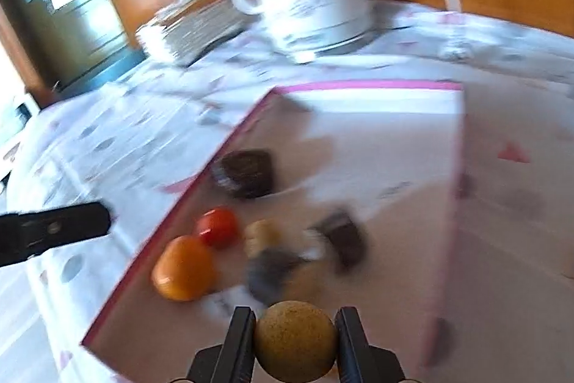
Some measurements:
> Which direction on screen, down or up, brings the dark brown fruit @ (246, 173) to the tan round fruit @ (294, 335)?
Down
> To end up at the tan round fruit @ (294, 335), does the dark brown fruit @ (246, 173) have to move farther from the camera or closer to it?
Closer
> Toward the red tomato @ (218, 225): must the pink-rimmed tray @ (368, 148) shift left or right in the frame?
Left
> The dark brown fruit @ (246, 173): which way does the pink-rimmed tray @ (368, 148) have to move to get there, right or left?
Left
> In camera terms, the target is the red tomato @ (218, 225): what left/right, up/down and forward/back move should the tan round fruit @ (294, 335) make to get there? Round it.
Left by 5 cm, then up by 3 cm, then forward by 15 cm
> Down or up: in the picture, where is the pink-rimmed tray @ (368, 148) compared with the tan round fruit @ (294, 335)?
Up
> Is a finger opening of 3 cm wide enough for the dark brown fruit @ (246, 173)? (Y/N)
N
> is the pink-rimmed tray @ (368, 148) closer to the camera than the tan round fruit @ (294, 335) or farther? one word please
Farther
